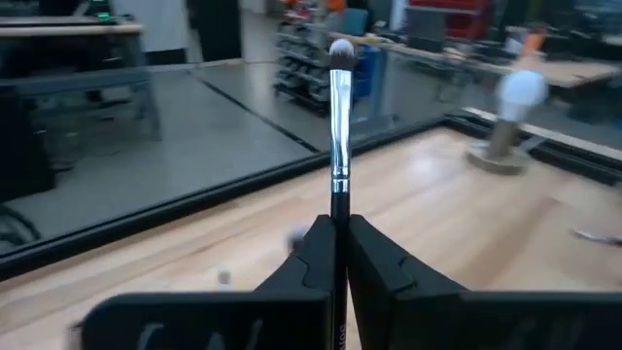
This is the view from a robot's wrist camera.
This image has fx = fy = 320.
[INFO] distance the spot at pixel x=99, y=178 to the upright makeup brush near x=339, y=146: 232.2cm
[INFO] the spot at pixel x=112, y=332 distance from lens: 3.5cm
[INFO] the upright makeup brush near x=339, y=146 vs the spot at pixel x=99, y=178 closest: The upright makeup brush near x=339, y=146
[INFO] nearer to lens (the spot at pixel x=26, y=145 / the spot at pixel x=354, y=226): The spot at pixel x=354, y=226
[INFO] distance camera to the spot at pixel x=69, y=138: 243.5cm
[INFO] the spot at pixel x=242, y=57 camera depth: 494.1cm
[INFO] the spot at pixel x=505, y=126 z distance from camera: 49.8cm
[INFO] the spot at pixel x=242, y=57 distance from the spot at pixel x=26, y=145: 365.7cm
